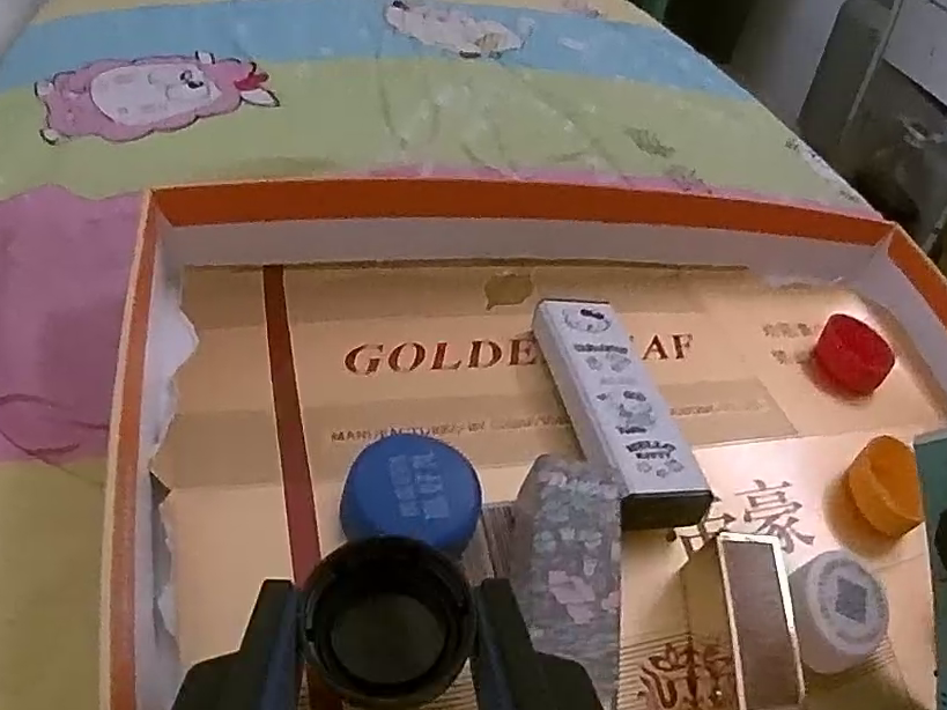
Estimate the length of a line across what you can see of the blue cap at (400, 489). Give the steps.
True span ≈ 2.9 cm
Endpoints: (346, 480), (482, 504)
Span in the image = √((482 - 346)² + (504 - 480)²) = 138 px
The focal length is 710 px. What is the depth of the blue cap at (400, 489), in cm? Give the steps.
Distance = focal length × true span / span in the image = 710 × 2.9 / 138 = 14.9 cm
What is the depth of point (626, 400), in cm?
17.3
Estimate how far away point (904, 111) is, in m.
1.076
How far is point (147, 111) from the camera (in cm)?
29.2
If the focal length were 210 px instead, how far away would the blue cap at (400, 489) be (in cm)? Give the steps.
Distance = focal length × true span / span in the image = 210 × 2.9 / 138 = 4.4 cm
